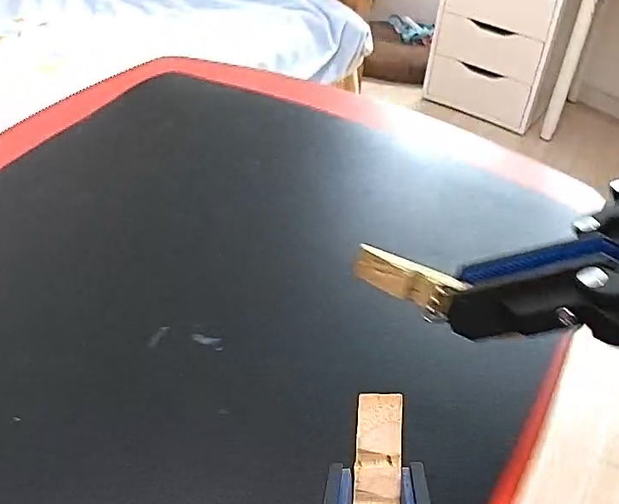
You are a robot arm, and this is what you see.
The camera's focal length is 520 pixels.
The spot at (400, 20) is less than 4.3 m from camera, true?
Yes
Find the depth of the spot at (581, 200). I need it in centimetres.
39.0 cm
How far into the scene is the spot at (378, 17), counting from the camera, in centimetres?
216.2 cm
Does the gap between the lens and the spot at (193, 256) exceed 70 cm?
No
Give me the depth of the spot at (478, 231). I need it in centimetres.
34.7 cm
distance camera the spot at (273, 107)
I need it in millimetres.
478 mm
